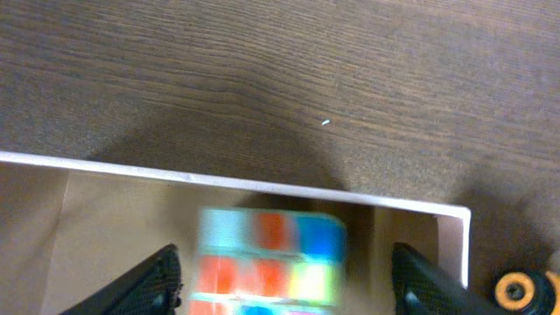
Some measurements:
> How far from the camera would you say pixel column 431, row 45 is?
20.3cm.
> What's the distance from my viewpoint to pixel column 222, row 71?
19.1cm.
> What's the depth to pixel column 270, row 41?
19.6cm.
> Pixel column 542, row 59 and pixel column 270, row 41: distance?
19.9cm.
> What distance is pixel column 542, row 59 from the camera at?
20.6cm.
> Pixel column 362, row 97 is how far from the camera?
19.5cm.
